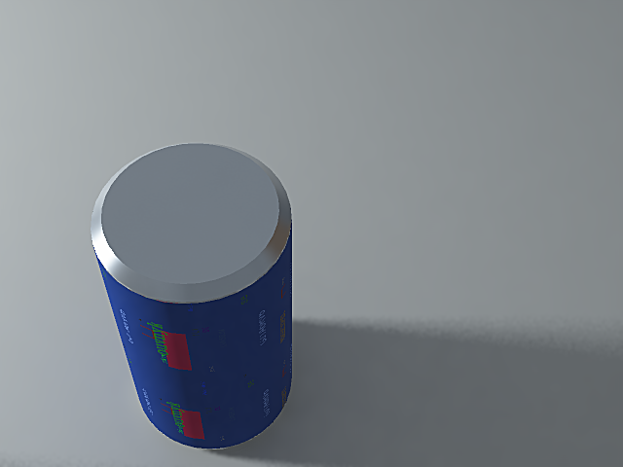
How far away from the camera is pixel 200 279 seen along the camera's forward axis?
28.6 cm

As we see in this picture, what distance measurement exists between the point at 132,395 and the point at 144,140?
146mm

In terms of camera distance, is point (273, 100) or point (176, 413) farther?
point (273, 100)

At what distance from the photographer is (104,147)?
479mm

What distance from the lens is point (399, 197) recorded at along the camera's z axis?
0.463 metres

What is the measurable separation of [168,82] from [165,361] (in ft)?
0.749

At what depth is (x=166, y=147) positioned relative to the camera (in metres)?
0.318

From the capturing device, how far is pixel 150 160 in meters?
0.315

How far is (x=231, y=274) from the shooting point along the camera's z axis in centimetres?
28.8

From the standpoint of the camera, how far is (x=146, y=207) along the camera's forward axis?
0.993ft

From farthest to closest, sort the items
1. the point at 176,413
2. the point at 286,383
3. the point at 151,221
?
the point at 286,383 > the point at 176,413 > the point at 151,221

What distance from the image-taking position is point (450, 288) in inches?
16.99

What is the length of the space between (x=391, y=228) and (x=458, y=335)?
0.065 meters

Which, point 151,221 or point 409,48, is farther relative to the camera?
point 409,48

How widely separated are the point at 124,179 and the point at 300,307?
138 millimetres

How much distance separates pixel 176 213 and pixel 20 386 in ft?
0.477

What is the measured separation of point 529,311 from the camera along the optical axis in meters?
0.425

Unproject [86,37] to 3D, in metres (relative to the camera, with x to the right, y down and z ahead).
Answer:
(-0.129, -0.112, 0.528)

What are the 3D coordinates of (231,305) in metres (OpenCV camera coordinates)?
(-0.025, 0.023, 0.294)

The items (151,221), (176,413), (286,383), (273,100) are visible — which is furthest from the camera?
(273,100)

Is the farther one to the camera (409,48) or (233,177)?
(409,48)

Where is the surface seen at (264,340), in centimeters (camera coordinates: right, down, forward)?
(-1.7, 3.8, 32.6)

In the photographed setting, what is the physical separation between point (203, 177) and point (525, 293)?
7.36 inches
